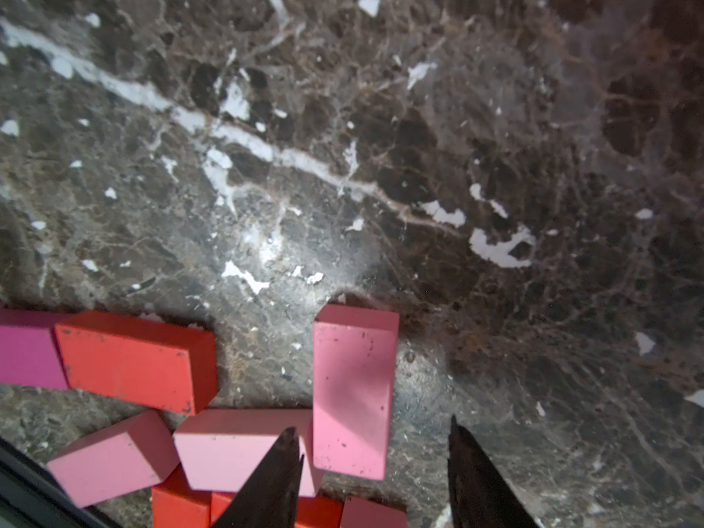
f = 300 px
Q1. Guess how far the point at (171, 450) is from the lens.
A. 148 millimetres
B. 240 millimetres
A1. A

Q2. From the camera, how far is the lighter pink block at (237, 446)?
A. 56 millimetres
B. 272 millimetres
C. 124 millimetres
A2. C

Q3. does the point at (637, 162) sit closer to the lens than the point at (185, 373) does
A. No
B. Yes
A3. B

